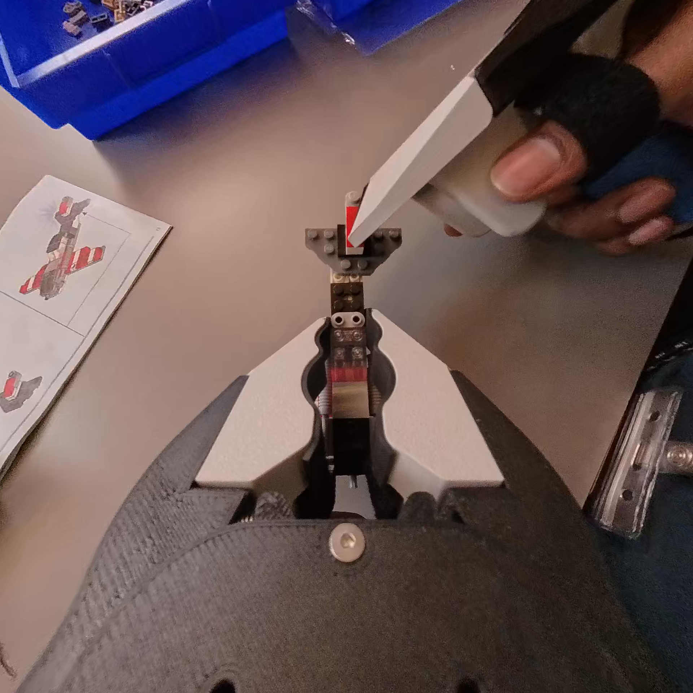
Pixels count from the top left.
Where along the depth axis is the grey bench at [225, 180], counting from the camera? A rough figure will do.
22 centimeters

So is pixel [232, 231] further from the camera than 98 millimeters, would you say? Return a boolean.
True

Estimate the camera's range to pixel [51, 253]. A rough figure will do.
21 centimeters

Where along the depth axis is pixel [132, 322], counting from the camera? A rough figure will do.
20 centimeters

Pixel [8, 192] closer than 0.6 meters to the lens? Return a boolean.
True

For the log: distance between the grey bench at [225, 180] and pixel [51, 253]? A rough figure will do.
14 centimeters

